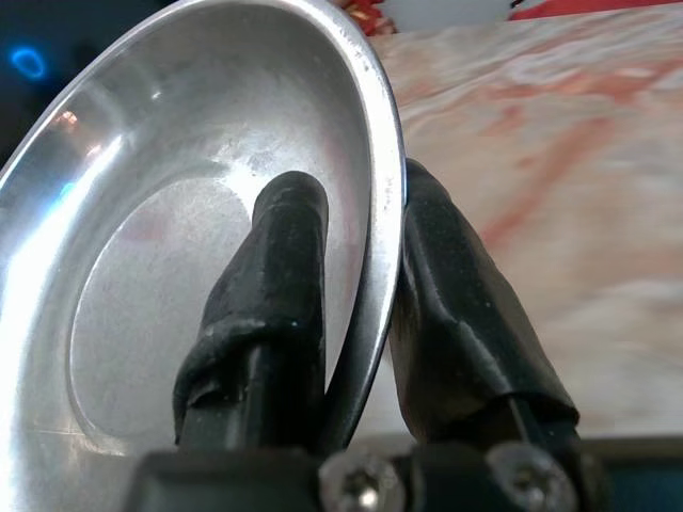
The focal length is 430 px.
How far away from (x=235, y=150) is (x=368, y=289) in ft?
0.34

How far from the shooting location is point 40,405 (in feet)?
0.50

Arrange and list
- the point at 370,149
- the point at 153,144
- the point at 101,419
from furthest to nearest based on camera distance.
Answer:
the point at 153,144
the point at 101,419
the point at 370,149

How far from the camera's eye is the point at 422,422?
6.6cm

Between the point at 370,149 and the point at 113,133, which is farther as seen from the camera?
the point at 113,133

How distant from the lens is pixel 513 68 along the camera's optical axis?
1.438ft

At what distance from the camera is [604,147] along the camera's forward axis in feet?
0.93

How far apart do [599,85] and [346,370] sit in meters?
0.39

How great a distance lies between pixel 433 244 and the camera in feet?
0.21

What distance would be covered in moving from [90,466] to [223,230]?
0.08 metres

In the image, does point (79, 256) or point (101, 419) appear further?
point (79, 256)

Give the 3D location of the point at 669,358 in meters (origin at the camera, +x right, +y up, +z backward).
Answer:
(0.130, -0.043, -0.169)

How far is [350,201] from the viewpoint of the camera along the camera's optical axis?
0.11 meters

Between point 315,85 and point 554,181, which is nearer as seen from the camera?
point 315,85

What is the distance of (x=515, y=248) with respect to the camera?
9.69 inches

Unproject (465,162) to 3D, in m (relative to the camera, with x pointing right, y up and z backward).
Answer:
(0.098, 0.068, -0.335)

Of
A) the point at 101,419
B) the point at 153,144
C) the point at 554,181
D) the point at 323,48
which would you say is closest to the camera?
the point at 323,48

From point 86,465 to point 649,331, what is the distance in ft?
0.72

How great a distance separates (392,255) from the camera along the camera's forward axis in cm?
6.7

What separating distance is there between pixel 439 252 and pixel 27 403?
0.17 metres

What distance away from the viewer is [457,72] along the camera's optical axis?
1.614 ft

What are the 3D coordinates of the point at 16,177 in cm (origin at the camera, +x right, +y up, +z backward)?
(-13.3, 2.9, -17.4)
